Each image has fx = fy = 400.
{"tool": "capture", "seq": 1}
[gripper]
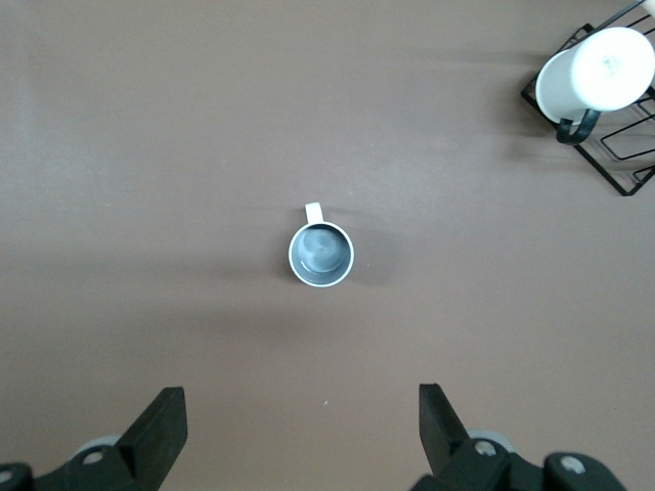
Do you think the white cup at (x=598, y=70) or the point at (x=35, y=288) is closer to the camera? the white cup at (x=598, y=70)
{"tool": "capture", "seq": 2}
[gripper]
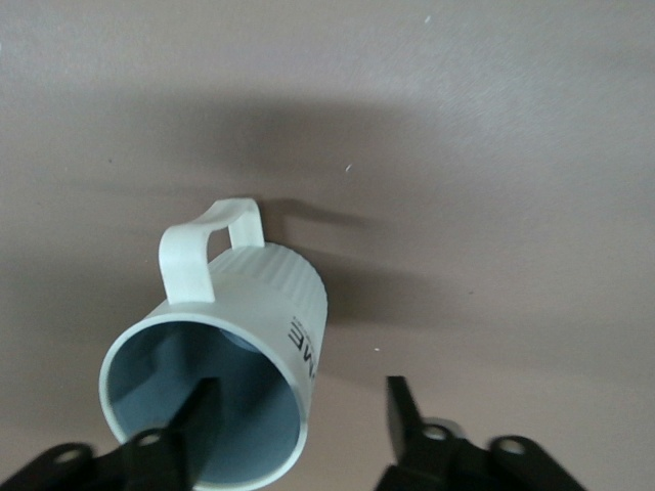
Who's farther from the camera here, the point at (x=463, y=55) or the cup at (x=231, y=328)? the point at (x=463, y=55)
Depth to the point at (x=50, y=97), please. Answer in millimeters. 204 millimetres
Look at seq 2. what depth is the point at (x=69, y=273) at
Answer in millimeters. 238 millimetres
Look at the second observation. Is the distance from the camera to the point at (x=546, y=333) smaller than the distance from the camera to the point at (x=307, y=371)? no
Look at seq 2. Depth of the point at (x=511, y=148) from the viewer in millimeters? 185 millimetres
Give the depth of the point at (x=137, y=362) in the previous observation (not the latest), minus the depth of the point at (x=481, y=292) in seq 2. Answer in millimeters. 396 millimetres
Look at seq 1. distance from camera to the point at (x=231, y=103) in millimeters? 573 millimetres
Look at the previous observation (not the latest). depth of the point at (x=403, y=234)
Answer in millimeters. 589 millimetres
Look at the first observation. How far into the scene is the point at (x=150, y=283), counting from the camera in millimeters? 595 millimetres
